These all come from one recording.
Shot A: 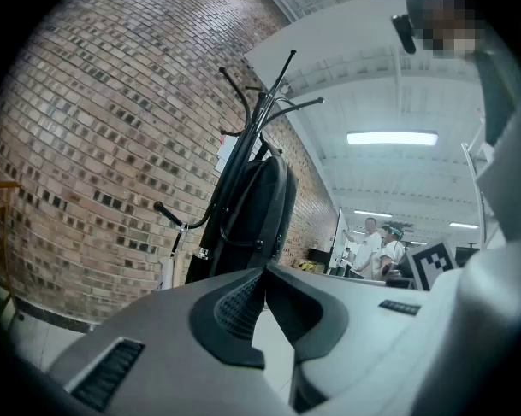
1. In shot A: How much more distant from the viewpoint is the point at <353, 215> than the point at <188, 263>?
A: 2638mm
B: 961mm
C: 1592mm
A
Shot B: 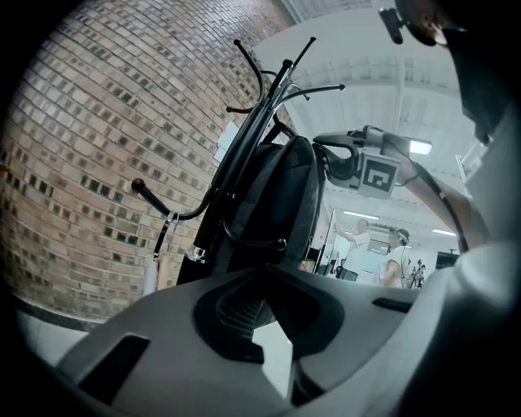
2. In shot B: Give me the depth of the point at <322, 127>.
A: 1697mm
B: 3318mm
A
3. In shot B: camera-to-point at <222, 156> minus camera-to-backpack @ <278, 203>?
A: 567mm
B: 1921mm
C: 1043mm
A
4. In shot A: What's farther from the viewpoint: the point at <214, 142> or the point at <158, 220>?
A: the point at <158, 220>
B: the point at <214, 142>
B
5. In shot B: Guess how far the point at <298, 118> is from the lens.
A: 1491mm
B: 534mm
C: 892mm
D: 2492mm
A
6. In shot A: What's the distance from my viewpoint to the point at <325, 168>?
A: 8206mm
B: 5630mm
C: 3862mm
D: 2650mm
D
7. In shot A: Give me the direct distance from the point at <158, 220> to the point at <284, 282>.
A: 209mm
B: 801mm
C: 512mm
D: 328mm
B
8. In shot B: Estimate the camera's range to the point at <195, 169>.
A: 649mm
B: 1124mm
A
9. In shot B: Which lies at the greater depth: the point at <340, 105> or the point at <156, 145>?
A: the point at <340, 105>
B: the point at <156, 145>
A
